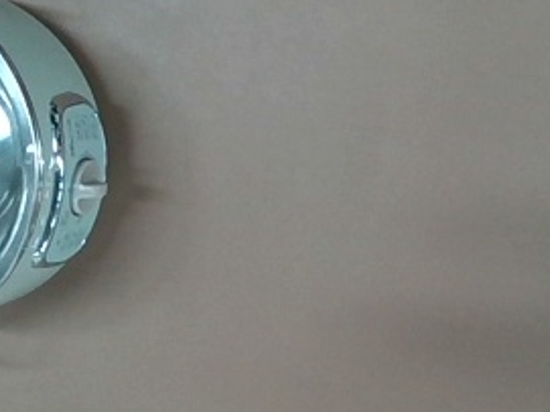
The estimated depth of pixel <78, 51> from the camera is sixty-three centimetres.
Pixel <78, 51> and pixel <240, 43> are thirteen centimetres apart.
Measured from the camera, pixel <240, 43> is sixty-two centimetres away.
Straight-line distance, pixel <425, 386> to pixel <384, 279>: nine centimetres.
